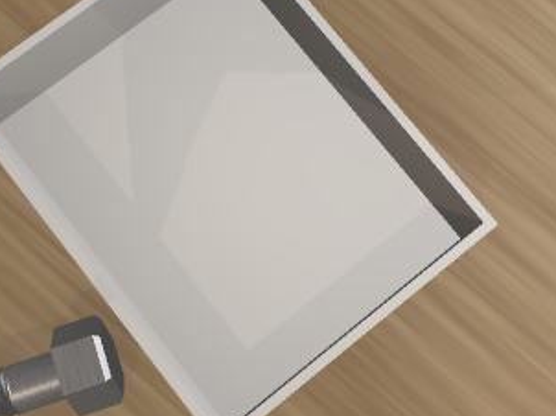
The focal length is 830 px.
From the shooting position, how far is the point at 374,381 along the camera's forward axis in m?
0.204

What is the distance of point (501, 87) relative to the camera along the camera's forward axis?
0.218 metres

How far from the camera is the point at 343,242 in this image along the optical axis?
0.680 feet

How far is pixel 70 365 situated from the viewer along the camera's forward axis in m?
0.186

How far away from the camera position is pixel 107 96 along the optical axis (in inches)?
8.43

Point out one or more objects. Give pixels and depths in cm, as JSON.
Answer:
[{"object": "tray", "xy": [223, 170], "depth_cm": 21.1}, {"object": "bolt", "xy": [39, 381], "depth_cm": 18.9}]
